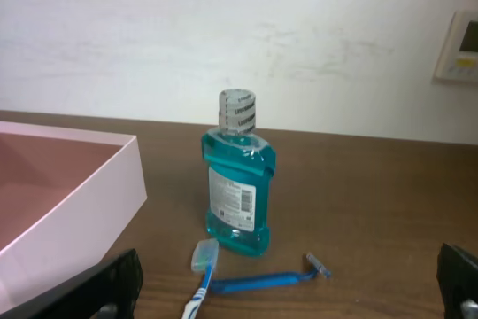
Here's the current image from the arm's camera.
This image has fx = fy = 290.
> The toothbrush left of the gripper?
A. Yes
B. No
A.
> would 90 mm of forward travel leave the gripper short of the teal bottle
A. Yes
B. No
A.
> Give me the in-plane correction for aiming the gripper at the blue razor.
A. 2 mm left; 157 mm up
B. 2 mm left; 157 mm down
B.
